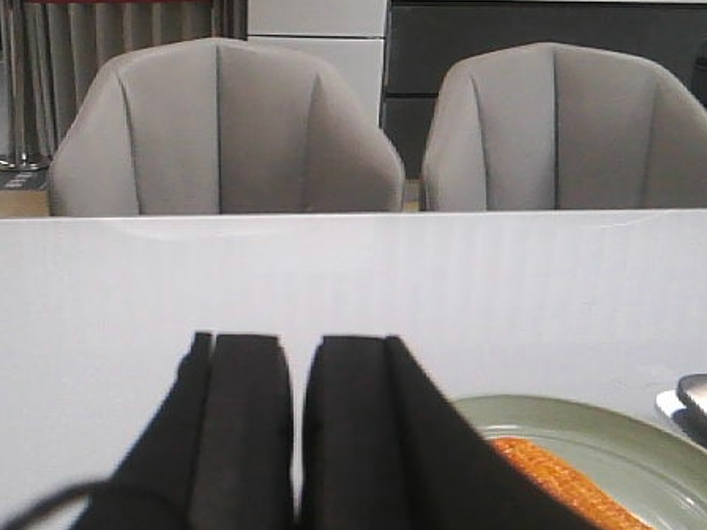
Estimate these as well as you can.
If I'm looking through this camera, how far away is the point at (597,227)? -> Approx. 34.6 inches.
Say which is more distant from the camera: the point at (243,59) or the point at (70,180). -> The point at (243,59).
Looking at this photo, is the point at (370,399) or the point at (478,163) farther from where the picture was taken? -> The point at (478,163).
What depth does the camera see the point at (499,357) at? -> Approx. 23.0 inches.
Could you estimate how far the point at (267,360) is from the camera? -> Approx. 4.1 inches.
